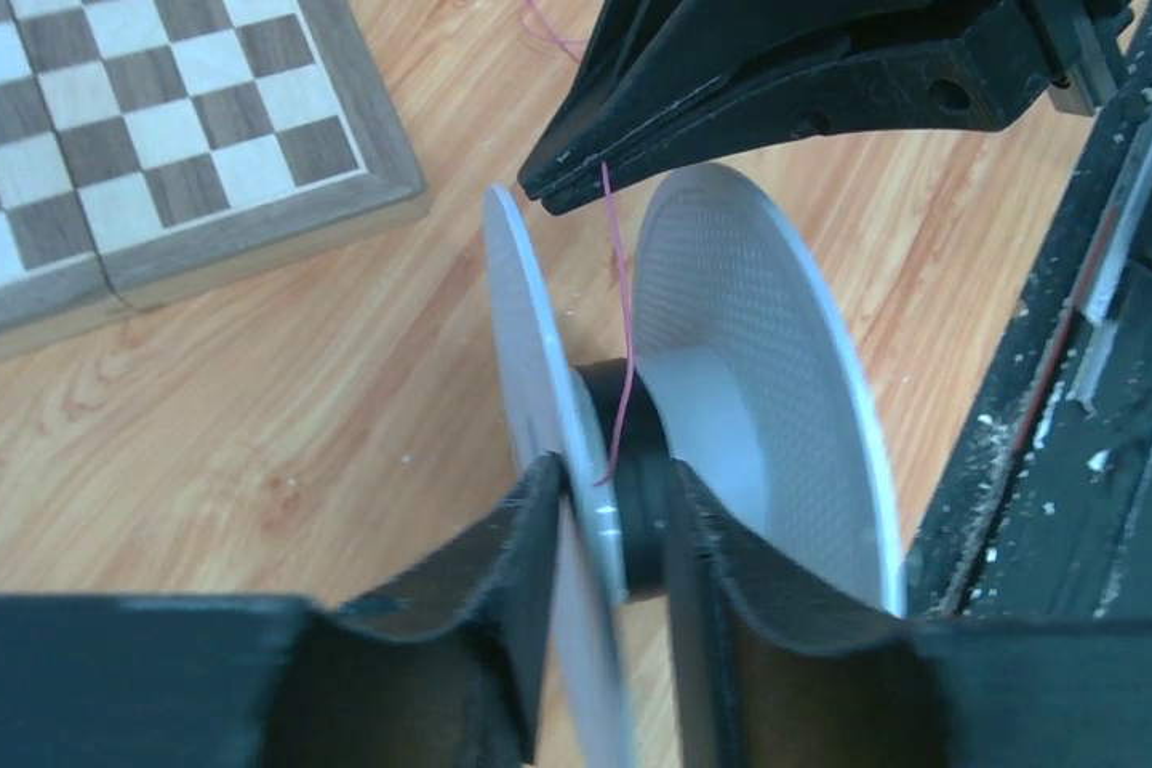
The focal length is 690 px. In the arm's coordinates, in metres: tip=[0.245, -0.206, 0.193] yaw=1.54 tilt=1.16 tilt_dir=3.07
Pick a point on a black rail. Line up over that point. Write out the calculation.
Black rail: pixel (1144, 400)
Spot straight below the gripper: (574, 530)
Offset right in the picture ≈ 0.320 m
Offset up in the picture ≈ 0.077 m
Picture right, in the arm's axes = (cos(yaw), sin(yaw)) = (cos(1.54), sin(1.54)) = (0.031, 1.000)
Picture up, in the arm's axes = (-sin(yaw), cos(yaw)) = (-1.000, 0.031)
Move = offset right × picture right + offset up × picture up = 0.320 × (0.031, 1.000) + 0.077 × (-1.000, 0.031) = (-0.067, 0.322) m
New position = tip + move = (0.245, -0.206) + (-0.067, 0.322) = (0.178, 0.116) m
Length of the move = √((-0.067)² + 0.322²) = 0.329 m
Lined up before the move (within 0.02 m)? 0.329 ≥ 0.02, so no
